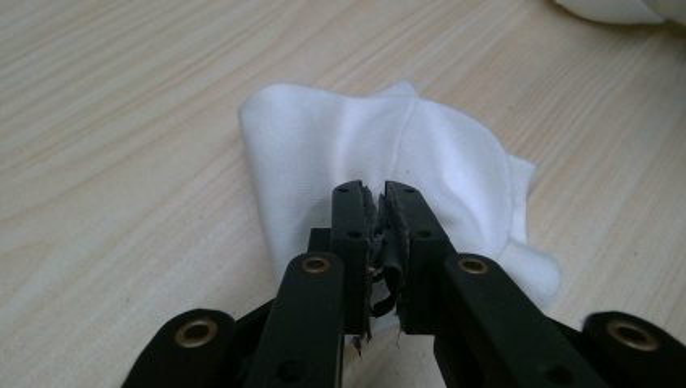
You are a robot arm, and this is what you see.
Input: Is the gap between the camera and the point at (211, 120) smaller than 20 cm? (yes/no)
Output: Yes.
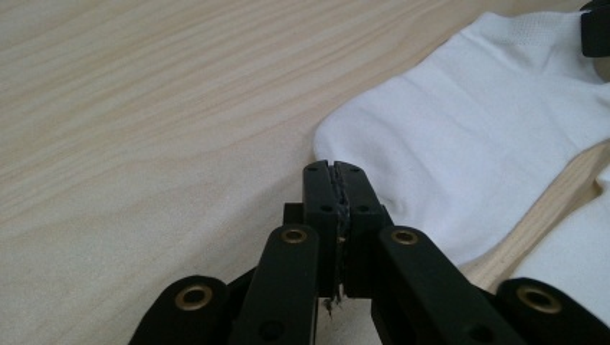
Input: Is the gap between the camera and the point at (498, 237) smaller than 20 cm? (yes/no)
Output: Yes.
